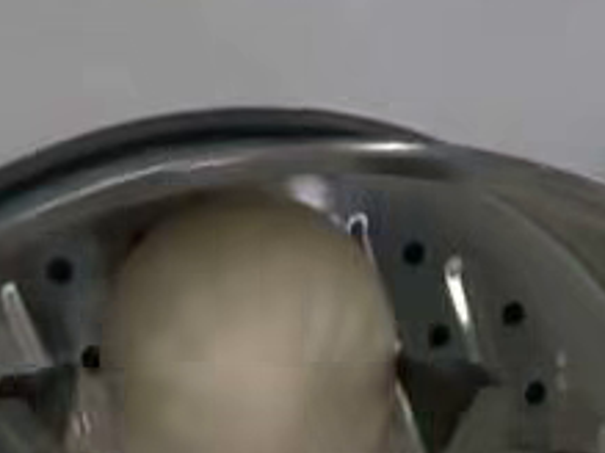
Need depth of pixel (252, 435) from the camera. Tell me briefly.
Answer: The range from the camera to pixel (252, 435) is 22.7cm.
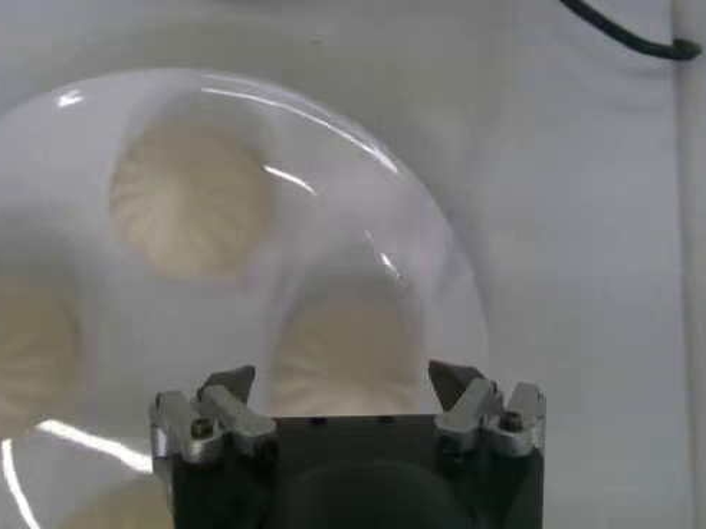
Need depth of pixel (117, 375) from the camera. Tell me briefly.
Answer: The range from the camera to pixel (117, 375) is 24.7cm.
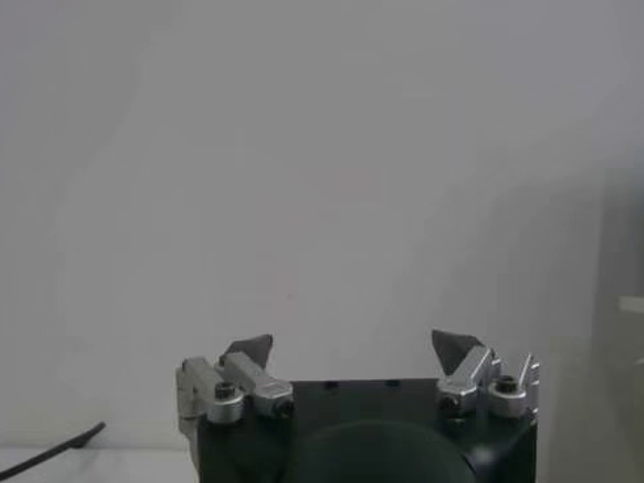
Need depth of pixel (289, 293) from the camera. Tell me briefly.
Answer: The range from the camera to pixel (289, 293) is 49.6cm.
